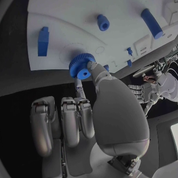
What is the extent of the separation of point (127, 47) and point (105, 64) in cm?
9.1

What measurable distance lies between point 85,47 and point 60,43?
0.048 metres

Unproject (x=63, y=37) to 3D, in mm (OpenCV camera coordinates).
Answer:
(-41, -63, 83)

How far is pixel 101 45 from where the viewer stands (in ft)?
0.404

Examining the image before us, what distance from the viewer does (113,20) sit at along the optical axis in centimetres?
6.6

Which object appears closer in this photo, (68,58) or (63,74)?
(68,58)

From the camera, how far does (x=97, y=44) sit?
118mm

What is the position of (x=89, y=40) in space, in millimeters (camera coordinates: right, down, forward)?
(0, -71, 104)

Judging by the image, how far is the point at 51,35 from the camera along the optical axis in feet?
0.233

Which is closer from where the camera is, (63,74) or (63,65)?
(63,65)

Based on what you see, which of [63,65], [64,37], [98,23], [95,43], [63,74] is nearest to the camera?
[98,23]

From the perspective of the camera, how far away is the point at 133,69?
46.2cm

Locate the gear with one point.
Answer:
(81, 66)

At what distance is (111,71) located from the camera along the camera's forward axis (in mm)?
314

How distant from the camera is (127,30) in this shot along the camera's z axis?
86 mm

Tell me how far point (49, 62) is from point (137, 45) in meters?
0.226

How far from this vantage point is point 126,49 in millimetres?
161

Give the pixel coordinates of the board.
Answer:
(78, 6)

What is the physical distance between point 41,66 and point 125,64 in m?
0.341
